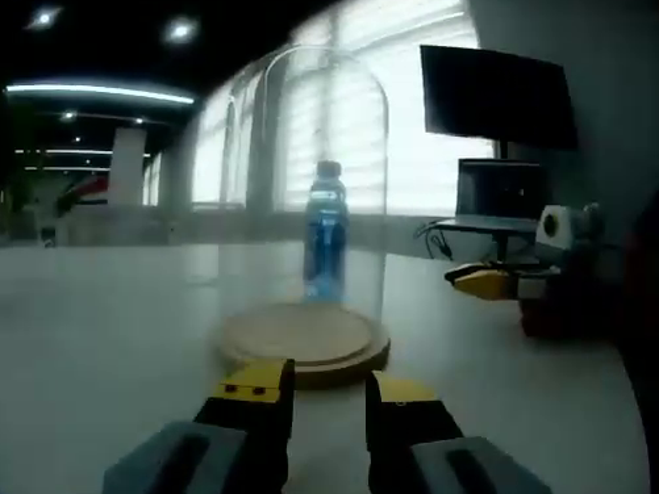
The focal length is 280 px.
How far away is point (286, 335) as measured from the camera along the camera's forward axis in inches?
10.14

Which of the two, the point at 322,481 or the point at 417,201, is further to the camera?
the point at 417,201

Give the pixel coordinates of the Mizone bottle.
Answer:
[326,234]

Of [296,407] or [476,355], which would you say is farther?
[476,355]

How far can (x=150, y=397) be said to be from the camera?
5.89 inches

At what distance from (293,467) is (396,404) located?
0.082 meters

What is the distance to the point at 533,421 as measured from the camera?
122 mm

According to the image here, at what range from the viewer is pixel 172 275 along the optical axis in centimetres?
57.0

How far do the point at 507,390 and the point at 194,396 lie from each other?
0.792 feet

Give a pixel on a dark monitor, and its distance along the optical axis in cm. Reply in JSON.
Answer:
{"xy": [496, 99], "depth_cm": 80.1}

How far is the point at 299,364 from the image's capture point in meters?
0.204

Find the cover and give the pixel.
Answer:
(309, 187)

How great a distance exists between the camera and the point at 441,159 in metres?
1.364

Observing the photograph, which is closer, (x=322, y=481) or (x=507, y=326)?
(x=322, y=481)

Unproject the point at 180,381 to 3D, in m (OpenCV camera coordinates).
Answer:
(-0.119, 0.108, 0.180)

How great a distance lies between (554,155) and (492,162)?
1.025ft

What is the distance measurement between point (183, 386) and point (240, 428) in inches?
5.88

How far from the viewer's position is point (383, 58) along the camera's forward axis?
5.114 feet

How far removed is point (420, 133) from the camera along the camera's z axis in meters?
1.441

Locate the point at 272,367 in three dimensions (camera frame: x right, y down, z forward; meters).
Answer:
(-0.024, 0.050, 0.107)
